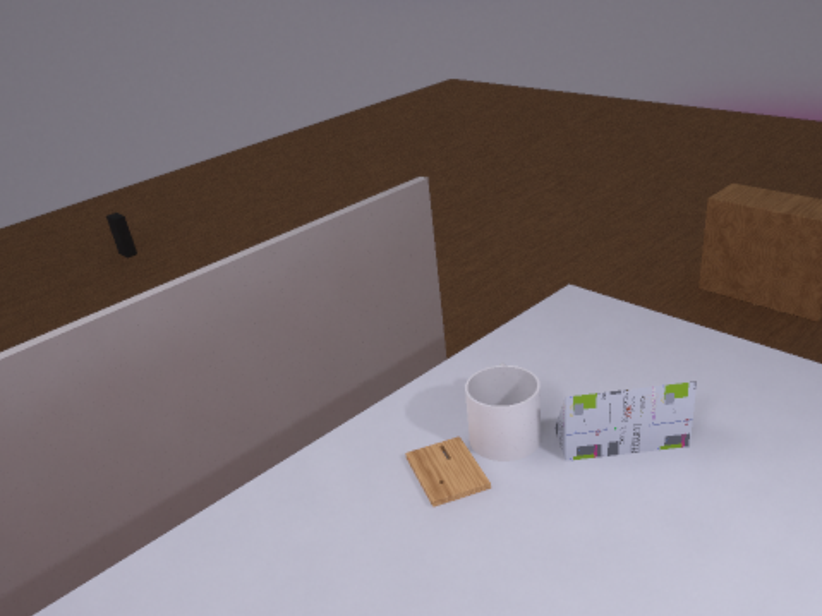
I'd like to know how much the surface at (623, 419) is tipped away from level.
90 degrees
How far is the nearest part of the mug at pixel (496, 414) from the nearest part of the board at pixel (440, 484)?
0.9 cm
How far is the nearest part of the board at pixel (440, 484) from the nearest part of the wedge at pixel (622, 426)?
9.7 cm
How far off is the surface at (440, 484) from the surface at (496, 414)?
10.3 cm
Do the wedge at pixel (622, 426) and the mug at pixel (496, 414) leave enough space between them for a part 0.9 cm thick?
Yes
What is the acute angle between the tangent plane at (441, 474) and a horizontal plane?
0 degrees
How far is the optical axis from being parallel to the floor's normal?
62 degrees
